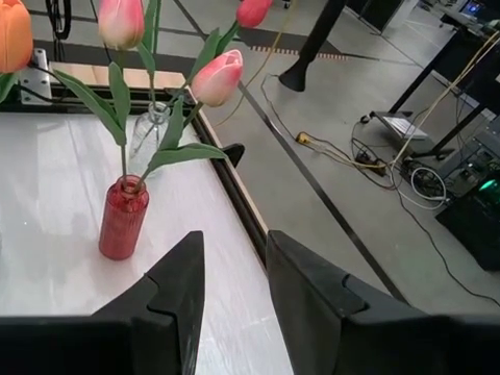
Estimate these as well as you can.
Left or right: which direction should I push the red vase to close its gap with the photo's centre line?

right

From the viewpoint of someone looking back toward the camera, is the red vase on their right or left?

right

